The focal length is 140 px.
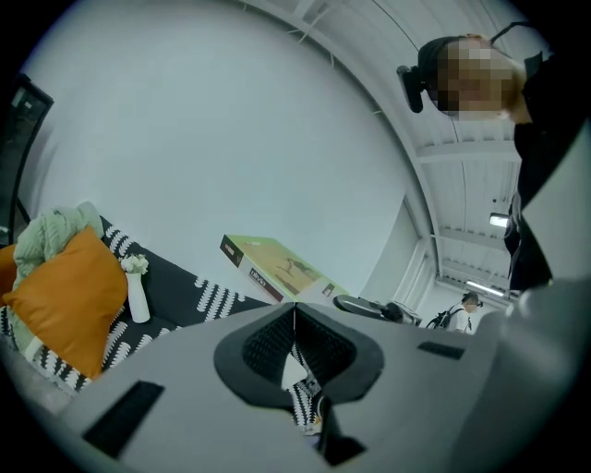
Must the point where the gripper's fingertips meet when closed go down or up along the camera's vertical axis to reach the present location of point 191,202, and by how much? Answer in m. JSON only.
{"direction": "up", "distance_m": 0.222}

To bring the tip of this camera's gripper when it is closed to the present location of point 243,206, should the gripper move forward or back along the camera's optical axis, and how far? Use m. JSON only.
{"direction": "forward", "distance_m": 0.612}

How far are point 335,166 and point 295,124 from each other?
408 mm

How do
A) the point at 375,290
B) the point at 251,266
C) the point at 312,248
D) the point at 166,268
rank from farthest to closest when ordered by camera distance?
the point at 375,290
the point at 312,248
the point at 166,268
the point at 251,266

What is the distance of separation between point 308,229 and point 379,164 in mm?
1001

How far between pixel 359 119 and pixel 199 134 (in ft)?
4.190

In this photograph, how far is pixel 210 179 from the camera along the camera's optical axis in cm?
62.1

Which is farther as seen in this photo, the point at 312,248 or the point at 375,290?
the point at 375,290

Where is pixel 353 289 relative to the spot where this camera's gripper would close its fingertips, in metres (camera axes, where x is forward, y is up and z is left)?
(1.137, -0.469, -0.552)

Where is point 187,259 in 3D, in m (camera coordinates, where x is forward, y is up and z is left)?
(0.636, -0.125, 0.578)

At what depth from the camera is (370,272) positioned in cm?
133.5

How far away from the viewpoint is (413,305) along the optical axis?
8.670 feet

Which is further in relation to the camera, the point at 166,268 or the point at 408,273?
the point at 408,273

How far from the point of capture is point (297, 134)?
2.558ft

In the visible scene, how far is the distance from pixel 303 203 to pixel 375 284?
5.098 feet

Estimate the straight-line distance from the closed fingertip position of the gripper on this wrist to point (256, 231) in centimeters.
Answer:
71.2

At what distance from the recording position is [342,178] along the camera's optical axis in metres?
0.981

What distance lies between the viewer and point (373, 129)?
1.067 m

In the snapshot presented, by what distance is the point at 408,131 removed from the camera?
1.064 meters

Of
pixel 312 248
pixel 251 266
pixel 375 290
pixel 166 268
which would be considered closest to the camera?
pixel 251 266

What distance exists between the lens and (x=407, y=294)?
235.3 centimetres

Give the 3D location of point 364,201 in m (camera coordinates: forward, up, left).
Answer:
(1.124, 0.297, -0.599)

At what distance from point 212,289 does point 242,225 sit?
40.4 centimetres

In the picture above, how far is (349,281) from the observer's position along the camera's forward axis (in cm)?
119.9

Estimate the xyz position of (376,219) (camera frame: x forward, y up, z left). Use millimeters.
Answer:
(1234, 160, -782)

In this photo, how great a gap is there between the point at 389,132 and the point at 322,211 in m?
1.342
